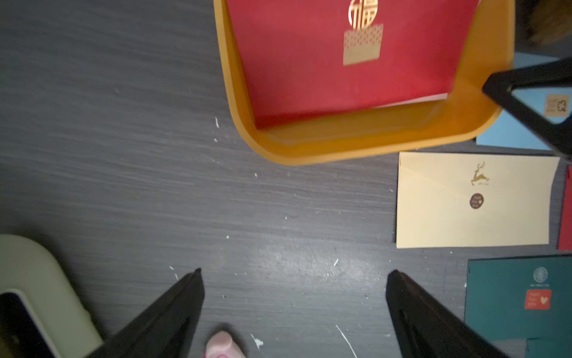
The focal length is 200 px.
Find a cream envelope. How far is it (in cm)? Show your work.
Pixel: (471, 199)
Opposite edges: (476, 246), (478, 154)
Size in the image = √((478 - 476)² + (246 - 154)²) = 92 px
Physical size ≈ 11.0 cm
Distance from the camera = focal length × physical size / size in the image = 200 × 11.0 / 92 = 23.9 cm
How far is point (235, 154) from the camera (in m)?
0.219
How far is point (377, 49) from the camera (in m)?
0.183
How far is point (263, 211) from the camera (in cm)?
22.6
